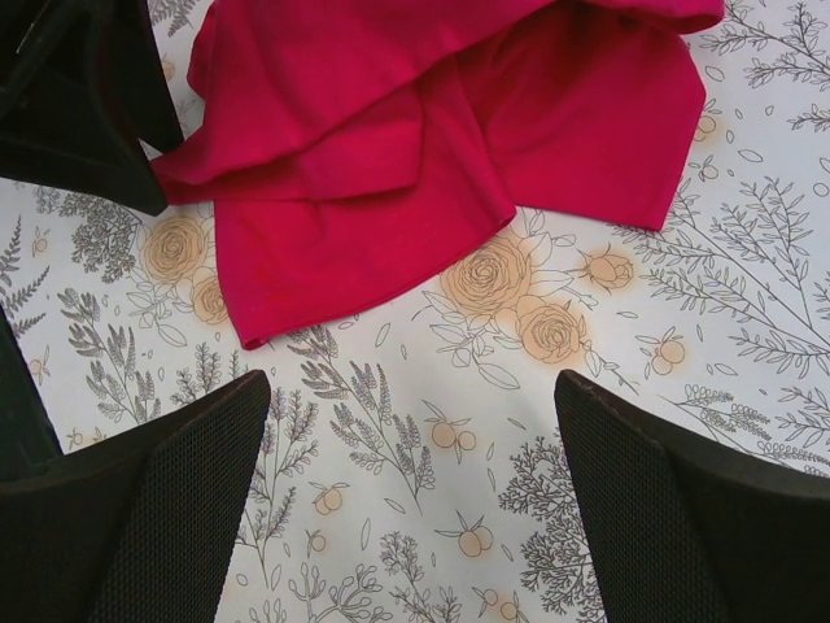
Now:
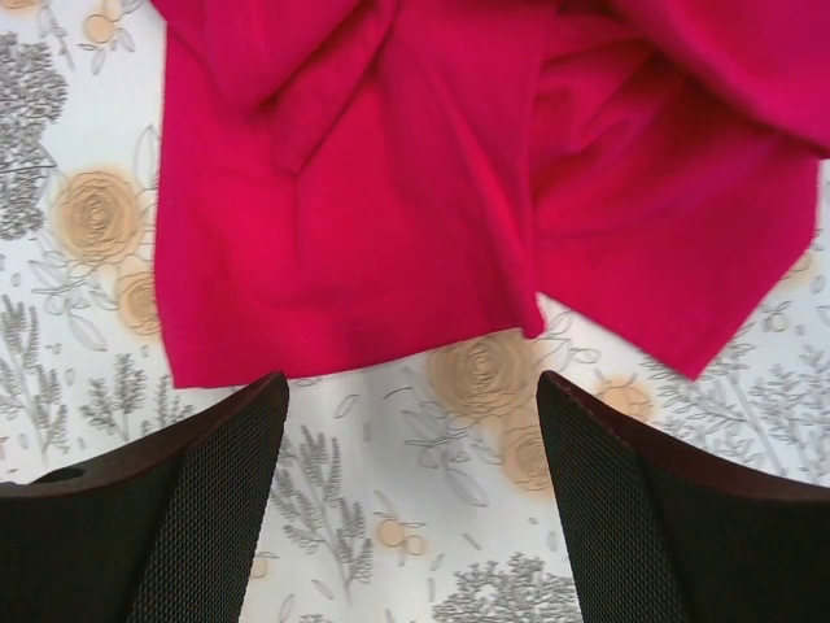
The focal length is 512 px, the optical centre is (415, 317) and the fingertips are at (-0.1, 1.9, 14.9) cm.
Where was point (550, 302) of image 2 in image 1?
[524, 209]
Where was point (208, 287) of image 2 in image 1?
[259, 269]
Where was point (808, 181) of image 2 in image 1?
[684, 58]
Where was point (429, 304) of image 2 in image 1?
[428, 232]
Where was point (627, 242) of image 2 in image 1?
[565, 144]
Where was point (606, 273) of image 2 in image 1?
[557, 171]
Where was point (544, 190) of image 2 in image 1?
[486, 118]
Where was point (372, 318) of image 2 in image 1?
[387, 256]
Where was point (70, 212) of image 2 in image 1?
[153, 250]
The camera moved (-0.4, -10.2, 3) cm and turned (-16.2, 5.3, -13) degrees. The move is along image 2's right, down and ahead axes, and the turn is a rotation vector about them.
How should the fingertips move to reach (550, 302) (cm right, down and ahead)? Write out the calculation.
In image 1: (524, 209)
Lens distortion: small
Corrected for the turn = (524, 209) rotated by (16.2, -5.3, 13) degrees = (524, 74)
Disparity in y = 74 - 302 = -228 px
Pixels from centre = 74 - 317 = -243 px
Depth = (focal length * move down - pixels from centre * move ahead) / disparity = (512 * (-10.2) - (-243) * 3) / (-228) = (-5222.4 - (-729)) / (-228) = -4493.4 / (-228) = 19.7 cm
Right of the camera = (x - centre x) * depth / focal length = (550 - 415) * 19.7 / 512 = 5.2 cm
Down from the camera = (y - centre y) * depth / focal length = (302 - 317) * 19.7 / 512 = -0.6 cm
Offset = (right, down, depth) - fingertips = (5.2, -0.6, 19.7) - (-0.1, 1.9, 14.9) = (5.3, -2.5, 4.8) cm
Would the fingertips close on that exact spot? no
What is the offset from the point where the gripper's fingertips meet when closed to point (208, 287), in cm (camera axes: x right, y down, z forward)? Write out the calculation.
In image 1: (259, 269)
Lens distortion: small
Corrected for the turn = (259, 269) rotated by (16.2, -5.3, 13) degrees = (225, 66)
Disparity in y = 66 - 287 = -221 px
Pixels from centre = 66 - 317 = -251 px
Depth = (focal length * move down - pixels from centre * move ahead) / disparity = (512 * (-10.2) - (-251) * 3) / (-221) = (-5222.4 - (-753)) / (-221) = -4469.4 / (-221) = 20.2 cm
Right of the camera = (x - centre x) * depth / focal length = (208 - 415) * 20.2 / 512 = -8.2 cm
Down from the camera = (y - centre y) * depth / focal length = (287 - 317) * 20.2 / 512 = -1.2 cm
Offset = (right, down, depth) - fingertips = (-8.2, -1.2, 20.2) - (-0.1, 1.9, 14.9) = (-8.1, -3.1, 5.3) cm
Would the fingertips close on that exact spot? no
